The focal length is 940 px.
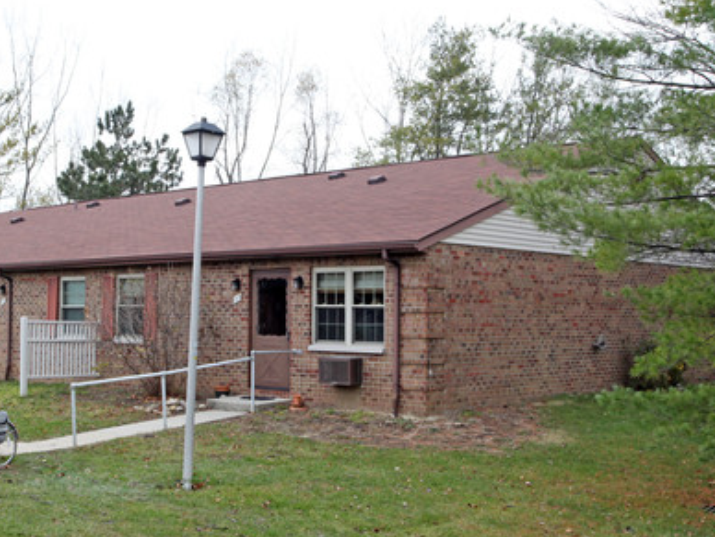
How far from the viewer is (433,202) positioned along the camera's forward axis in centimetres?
1628

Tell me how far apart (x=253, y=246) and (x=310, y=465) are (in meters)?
6.17

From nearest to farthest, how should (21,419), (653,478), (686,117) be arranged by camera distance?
(686,117) < (653,478) < (21,419)

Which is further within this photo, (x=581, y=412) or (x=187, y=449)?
(x=581, y=412)

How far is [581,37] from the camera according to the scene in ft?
31.2

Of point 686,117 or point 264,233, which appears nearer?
point 686,117

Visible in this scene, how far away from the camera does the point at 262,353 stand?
15.5 meters

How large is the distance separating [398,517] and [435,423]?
5.08 m

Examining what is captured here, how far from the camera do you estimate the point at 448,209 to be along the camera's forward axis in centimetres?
1548

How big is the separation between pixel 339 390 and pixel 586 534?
6821 mm

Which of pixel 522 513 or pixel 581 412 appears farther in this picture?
pixel 581 412

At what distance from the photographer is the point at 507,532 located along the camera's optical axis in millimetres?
8254

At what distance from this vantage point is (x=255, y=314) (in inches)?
640

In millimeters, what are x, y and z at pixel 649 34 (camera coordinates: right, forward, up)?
(2992, 9964, 2410)

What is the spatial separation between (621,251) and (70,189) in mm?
32035

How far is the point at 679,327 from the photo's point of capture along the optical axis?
8.71 metres

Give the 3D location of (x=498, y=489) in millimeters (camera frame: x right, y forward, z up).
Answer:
(1441, 9859, -2276)

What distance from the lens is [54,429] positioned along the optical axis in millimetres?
12848

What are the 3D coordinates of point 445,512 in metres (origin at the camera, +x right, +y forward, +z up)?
(0.80, 8.82, -2.25)

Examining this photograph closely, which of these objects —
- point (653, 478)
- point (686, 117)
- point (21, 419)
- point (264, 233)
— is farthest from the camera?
point (264, 233)

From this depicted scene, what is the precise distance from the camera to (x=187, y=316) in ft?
53.7

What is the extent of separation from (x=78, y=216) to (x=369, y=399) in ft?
42.2

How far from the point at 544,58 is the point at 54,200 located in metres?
33.5
